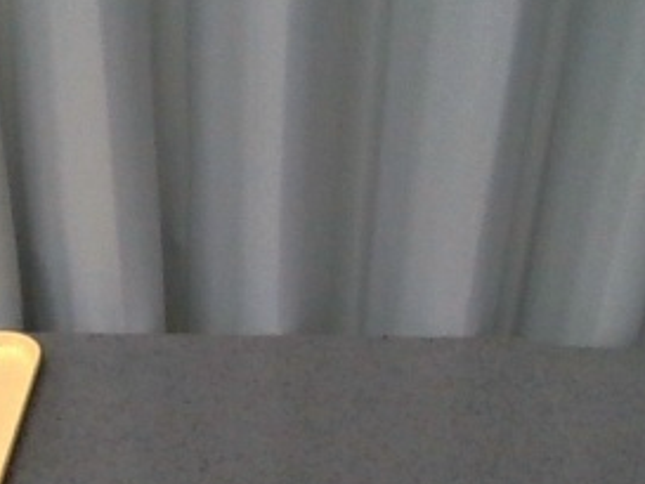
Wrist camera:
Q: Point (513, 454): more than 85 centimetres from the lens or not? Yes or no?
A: No.
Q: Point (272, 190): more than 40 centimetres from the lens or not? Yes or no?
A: Yes.
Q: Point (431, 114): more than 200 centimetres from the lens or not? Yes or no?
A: No.
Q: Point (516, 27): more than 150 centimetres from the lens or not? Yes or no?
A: No.
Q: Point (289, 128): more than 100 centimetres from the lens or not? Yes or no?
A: No.
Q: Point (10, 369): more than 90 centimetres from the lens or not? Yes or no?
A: No.
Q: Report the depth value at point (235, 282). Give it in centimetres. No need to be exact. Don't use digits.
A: Seventy-two centimetres.
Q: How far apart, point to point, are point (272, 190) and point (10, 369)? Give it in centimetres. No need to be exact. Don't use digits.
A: Twenty-three centimetres.
